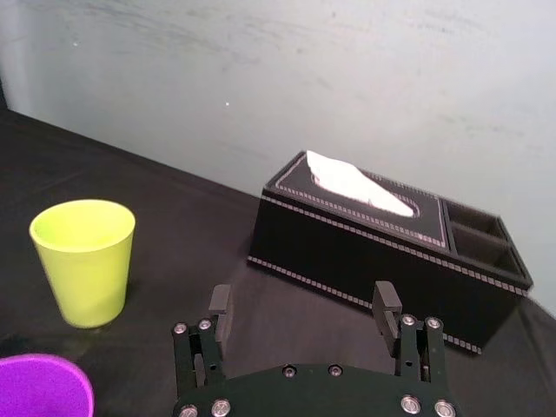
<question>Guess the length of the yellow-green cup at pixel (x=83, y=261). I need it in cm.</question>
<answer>9.5 cm</answer>
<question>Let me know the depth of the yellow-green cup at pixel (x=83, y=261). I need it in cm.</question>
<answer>21.8 cm</answer>
